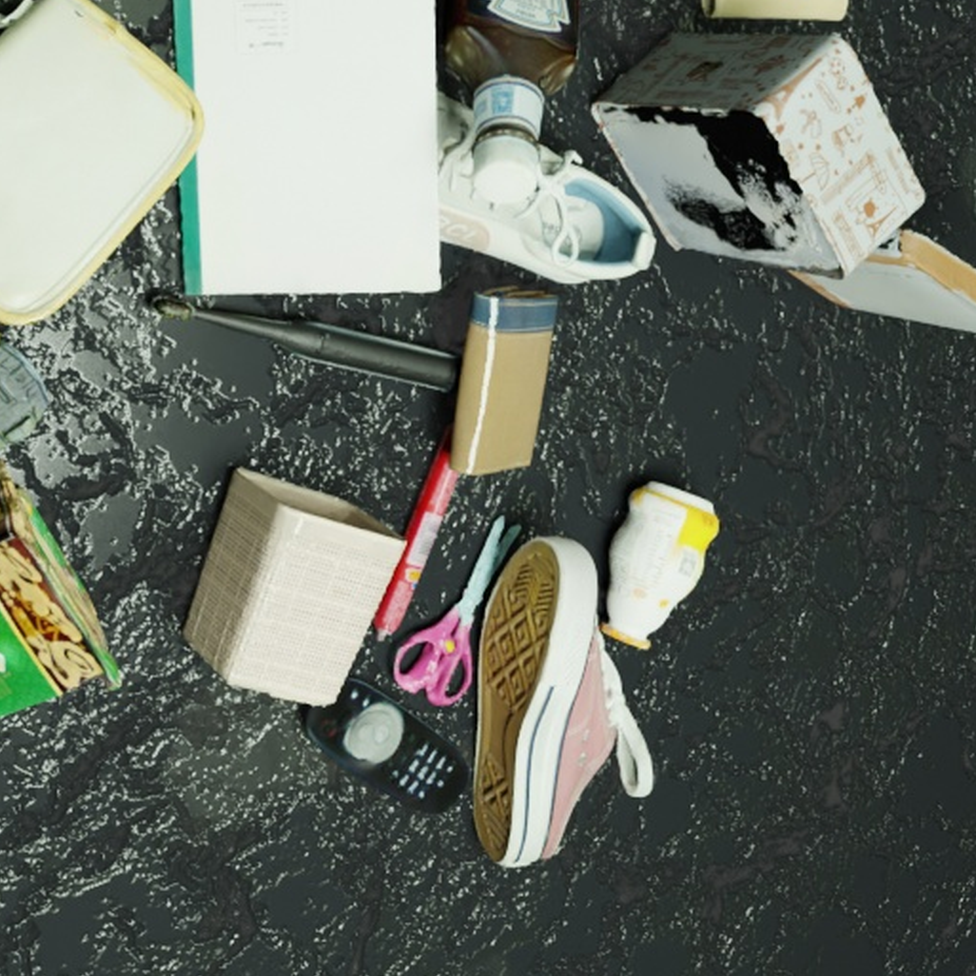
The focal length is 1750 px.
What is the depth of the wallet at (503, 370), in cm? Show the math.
Opposite edges: (518, 288), (484, 475)
Real size parallel to the image plane ~ 12.0 cm
Size in the image = sqrt((518 - 484)**2 + (475 - 288)**2) = 190 px
Distance from the camera = focal length * real size / size in the image = 1750 * 12.0 / 190 = 110.5 cm
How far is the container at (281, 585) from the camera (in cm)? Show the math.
Opposite edges: (323, 492), (260, 693)
Real size parallel to the image plane ~ 12.5 cm
Size in the image = sqrt((323 - 260)**2 + (693 - 492)**2) = 211 px
Distance from the camera = focal length * real size / size in the image = 1750 * 12.5 / 211 = 103.7 cm
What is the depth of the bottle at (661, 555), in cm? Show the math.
Opposite edges: (683, 490), (622, 643)
Real size parallel to the image plane ~ 11.1 cm
Size in the image = sqrt((683 - 622)**2 + (643 - 490)**2) = 165 px
Distance from the camera = focal length * real size / size in the image = 1750 * 11.1 / 165 = 117.7 cm
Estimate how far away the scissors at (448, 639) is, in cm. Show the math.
Opposite edges: (498, 517), (439, 707)
Real size parallel to the image plane ~ 13.1 cm
Size in the image = sqrt((498 - 439)**2 + (707 - 517)**2) = 199 px
Distance from the camera = focal length * real size / size in the image = 1750 * 13.1 / 199 = 115.2 cm
